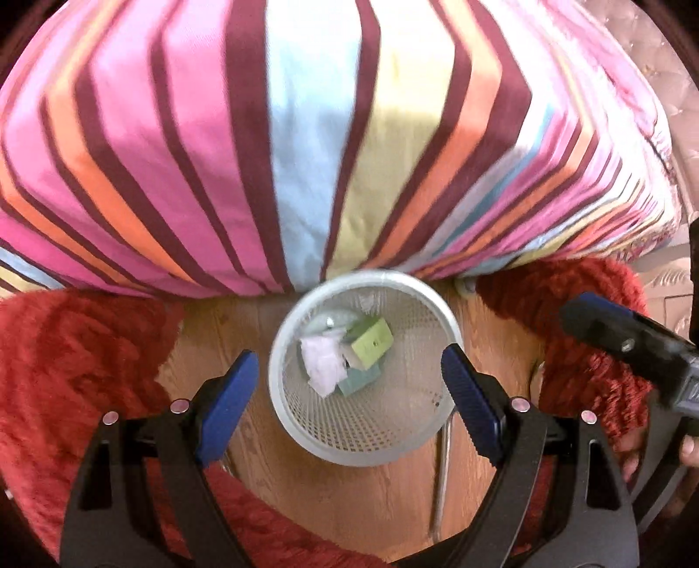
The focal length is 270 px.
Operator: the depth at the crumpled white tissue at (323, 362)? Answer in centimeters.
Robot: 44.0 cm
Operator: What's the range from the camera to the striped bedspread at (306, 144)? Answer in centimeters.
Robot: 9.4 cm
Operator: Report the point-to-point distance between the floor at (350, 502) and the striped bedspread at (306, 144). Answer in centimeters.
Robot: 69.2 cm
